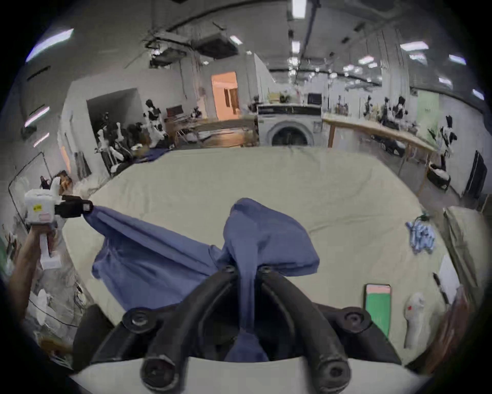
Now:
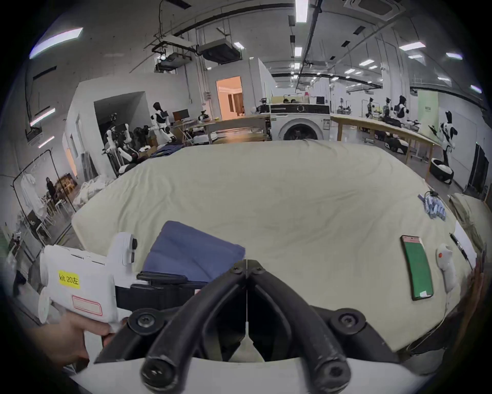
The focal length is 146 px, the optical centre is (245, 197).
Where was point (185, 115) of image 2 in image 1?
[179, 111]
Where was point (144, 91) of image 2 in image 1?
[136, 88]
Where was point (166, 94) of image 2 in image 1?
[160, 90]
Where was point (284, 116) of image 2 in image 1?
[272, 118]
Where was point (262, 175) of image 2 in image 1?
[232, 196]
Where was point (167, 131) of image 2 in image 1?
[160, 129]
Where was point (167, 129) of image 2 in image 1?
[159, 127]
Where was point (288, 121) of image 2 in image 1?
[276, 123]
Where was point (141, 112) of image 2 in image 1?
[135, 109]
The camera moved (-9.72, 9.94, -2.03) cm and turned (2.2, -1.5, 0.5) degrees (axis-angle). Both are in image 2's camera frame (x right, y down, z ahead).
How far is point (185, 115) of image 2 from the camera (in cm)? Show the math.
Same point in image 1: (179, 111)
Lens distortion: too large to triangulate
Estimated depth ≈ 489.9 cm
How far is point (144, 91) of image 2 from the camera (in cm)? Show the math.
Same point in image 1: (136, 88)
Lens distortion: too large to triangulate
Estimated depth ≈ 325.7 cm
